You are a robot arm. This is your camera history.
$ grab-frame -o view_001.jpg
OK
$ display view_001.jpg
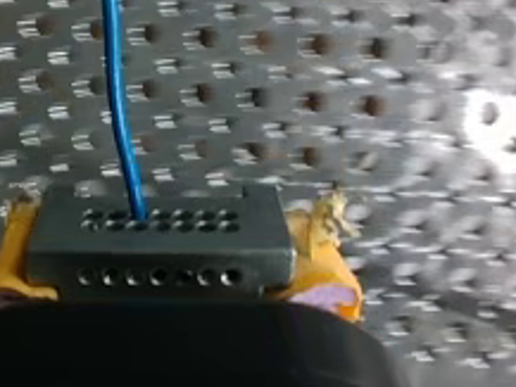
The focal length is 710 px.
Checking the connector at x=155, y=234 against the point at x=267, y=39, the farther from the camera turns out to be the point at x=267, y=39.
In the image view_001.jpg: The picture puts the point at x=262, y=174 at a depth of 27 cm.
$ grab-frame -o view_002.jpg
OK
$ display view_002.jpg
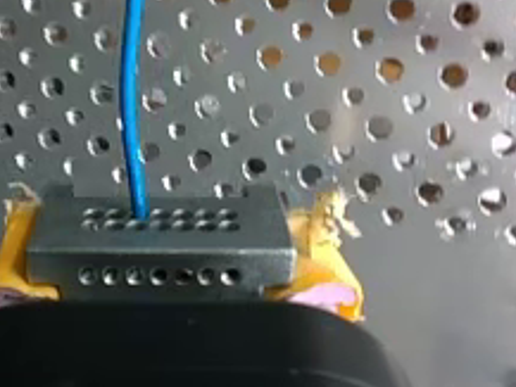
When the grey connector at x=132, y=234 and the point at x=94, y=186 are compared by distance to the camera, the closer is the grey connector at x=132, y=234.
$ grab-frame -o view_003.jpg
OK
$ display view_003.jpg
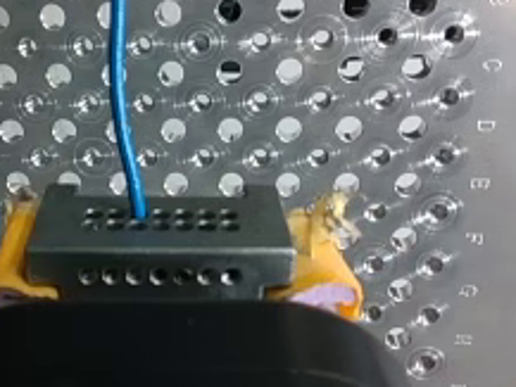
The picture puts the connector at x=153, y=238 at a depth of 12 cm.
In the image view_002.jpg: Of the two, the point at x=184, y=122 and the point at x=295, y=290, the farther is the point at x=184, y=122.
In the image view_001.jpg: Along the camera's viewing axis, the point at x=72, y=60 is 26 cm out.
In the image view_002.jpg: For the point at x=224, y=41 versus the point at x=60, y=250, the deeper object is the point at x=224, y=41.
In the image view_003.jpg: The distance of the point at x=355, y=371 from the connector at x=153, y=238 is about 5 cm.
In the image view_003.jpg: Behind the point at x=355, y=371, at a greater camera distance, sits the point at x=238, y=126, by 17 cm.
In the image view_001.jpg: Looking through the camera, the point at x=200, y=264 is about 11 cm away.
